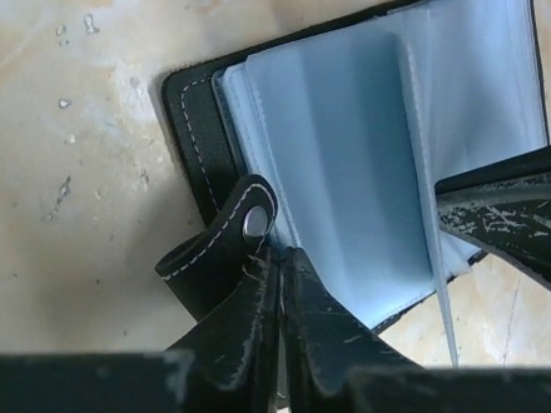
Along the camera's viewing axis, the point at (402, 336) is 0.200m out.
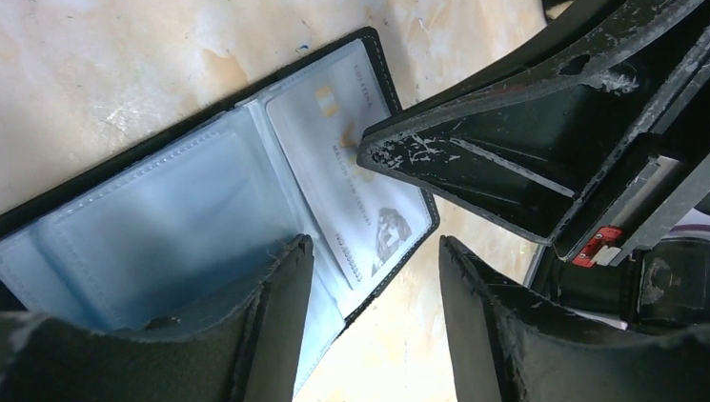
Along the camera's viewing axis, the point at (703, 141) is 0.116m out.
